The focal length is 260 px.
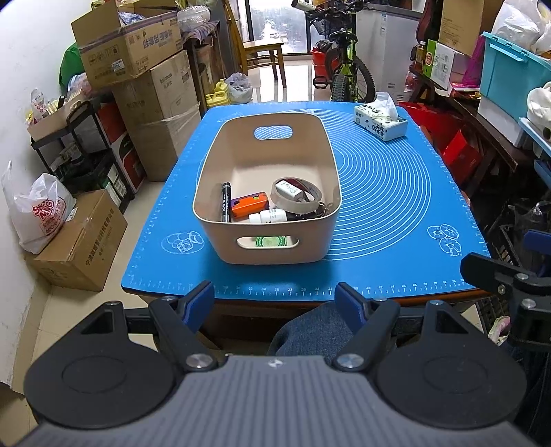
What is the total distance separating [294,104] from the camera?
31.24 inches

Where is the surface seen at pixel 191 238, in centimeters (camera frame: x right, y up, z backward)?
(-15.5, -2.5, -45.3)

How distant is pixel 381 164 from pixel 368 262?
27.7 cm

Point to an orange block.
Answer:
[249, 205]

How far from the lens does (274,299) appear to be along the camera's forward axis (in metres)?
0.366

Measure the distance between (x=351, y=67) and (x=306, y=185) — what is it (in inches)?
38.79

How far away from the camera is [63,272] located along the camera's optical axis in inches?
30.46

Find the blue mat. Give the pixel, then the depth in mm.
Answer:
[389,193], 491 mm

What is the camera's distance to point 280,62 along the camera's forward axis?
190.1 cm

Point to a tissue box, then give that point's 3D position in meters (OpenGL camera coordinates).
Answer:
(381, 120), at (0.274, 0.272, -0.596)

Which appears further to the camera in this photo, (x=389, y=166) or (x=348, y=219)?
(x=389, y=166)

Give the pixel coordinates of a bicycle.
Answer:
[344, 72]

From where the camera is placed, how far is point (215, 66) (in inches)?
68.04

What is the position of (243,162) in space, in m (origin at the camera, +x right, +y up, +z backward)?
(-0.074, 0.140, -0.567)

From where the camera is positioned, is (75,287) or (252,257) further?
(75,287)

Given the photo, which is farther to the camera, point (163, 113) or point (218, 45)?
point (218, 45)

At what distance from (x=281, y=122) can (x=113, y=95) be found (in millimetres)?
1019

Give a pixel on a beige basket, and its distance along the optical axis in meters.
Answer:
(267,245), 0.365 meters

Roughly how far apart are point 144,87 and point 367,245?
107.7cm

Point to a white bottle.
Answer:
(269,217)

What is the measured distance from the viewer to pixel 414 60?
45.45 inches

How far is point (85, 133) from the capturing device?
93.1cm

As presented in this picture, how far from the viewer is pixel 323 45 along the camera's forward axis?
187.4 cm
